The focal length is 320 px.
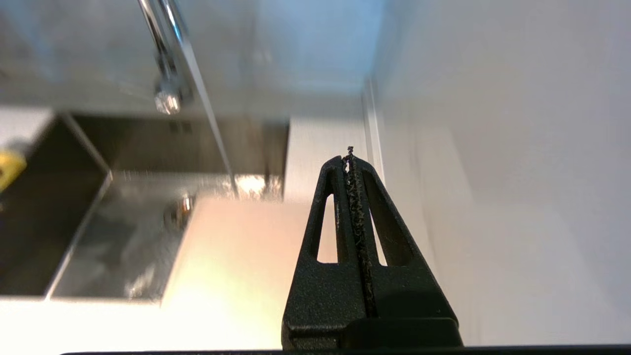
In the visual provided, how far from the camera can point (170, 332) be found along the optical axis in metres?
0.40

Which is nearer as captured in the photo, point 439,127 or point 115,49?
point 439,127

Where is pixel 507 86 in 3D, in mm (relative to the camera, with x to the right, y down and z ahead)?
(153, -74, 253)

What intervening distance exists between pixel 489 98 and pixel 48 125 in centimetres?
78.0

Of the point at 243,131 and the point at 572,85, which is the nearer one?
the point at 572,85

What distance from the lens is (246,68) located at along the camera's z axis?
694mm

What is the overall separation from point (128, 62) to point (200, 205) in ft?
1.40

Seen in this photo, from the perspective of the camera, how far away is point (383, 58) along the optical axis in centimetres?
59.6

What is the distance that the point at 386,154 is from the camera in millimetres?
543

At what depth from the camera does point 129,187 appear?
78.6cm

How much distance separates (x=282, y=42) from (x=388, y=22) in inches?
8.40

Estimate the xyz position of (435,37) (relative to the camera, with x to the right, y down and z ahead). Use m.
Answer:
(0.144, -0.172, 0.384)

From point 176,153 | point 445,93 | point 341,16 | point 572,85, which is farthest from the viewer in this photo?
point 176,153

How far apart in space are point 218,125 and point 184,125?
74mm

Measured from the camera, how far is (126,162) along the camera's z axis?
789 millimetres

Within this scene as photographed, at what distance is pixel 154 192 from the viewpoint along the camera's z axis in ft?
2.55

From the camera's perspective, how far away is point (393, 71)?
534mm

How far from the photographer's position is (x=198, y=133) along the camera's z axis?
718 mm

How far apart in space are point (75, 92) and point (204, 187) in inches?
13.12

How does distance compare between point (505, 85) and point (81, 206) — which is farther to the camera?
point (81, 206)

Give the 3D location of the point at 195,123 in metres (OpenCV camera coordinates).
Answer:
(-0.264, -0.122, 0.693)

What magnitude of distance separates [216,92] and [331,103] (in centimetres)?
24.3

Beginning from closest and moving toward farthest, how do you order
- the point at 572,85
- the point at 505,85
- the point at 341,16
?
1. the point at 572,85
2. the point at 505,85
3. the point at 341,16
